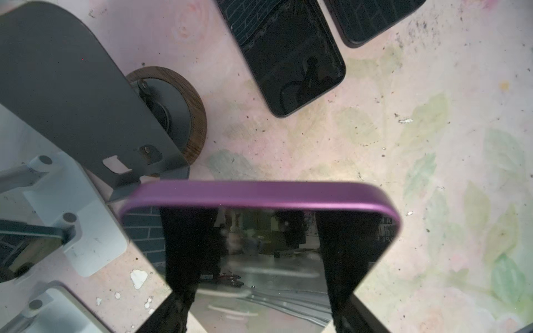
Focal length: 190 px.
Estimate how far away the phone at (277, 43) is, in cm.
15.2
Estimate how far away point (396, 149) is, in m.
0.166
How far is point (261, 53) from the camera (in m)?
0.158
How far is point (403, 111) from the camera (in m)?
0.163
